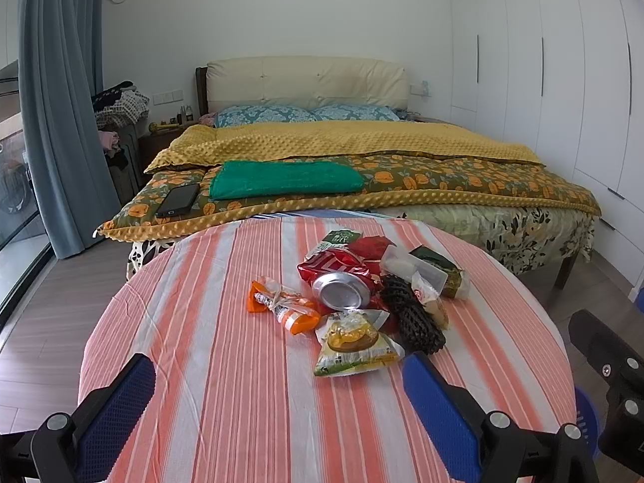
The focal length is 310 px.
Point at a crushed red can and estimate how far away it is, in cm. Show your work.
Location: (341, 283)
Edges: (312, 291), (370, 291)
Size in pixels = 370 − 312 = 58 px
Actual size ≈ 6.4 cm
Depth = focal length × actual size / size in pixels = 310 × 6.4 / 58 = 34.2 cm
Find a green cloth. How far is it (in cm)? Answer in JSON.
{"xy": [287, 179], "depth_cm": 63.1}
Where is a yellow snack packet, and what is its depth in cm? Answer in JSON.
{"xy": [352, 344], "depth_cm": 28.9}
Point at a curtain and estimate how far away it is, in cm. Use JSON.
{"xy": [53, 114], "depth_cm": 111.7}
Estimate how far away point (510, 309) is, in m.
0.361
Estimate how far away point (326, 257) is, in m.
0.347
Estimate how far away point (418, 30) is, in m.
1.912
